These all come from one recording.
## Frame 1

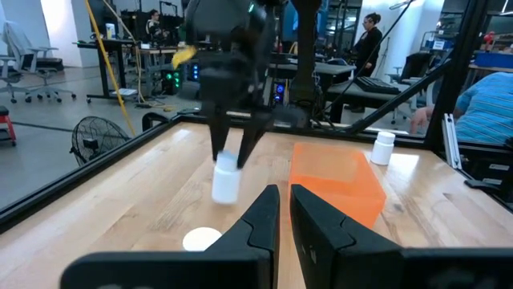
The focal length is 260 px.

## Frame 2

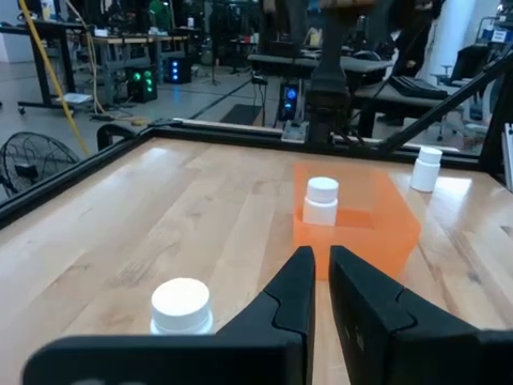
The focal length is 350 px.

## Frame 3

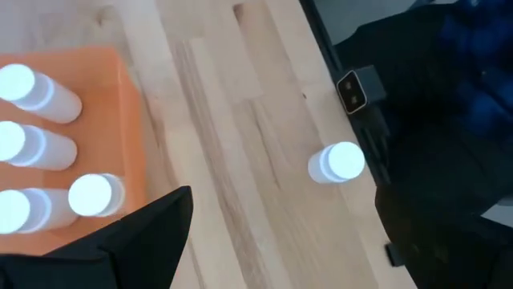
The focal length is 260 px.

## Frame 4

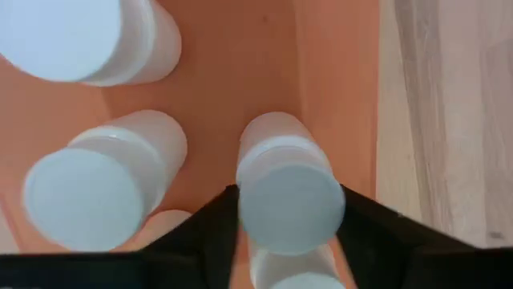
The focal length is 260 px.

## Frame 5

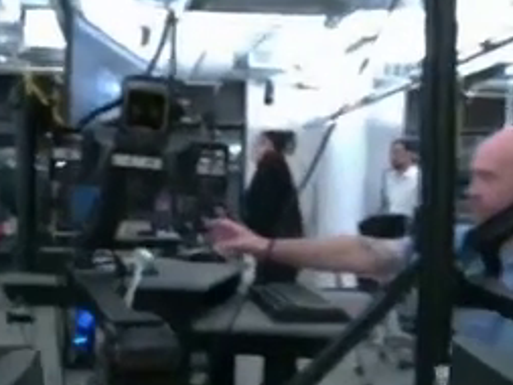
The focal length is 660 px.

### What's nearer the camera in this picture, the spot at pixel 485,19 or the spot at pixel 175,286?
spot at pixel 175,286

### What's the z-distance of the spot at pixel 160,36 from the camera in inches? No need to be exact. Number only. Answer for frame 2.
177

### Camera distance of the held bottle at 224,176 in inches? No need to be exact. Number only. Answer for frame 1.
15

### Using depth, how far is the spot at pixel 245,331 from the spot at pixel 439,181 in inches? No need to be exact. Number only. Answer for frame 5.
23

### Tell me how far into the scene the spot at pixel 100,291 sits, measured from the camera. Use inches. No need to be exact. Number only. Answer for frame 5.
36

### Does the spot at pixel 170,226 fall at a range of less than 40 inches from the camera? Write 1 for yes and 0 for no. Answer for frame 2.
1

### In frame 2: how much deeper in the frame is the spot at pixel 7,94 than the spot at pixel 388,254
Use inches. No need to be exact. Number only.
170

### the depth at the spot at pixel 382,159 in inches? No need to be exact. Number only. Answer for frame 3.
13

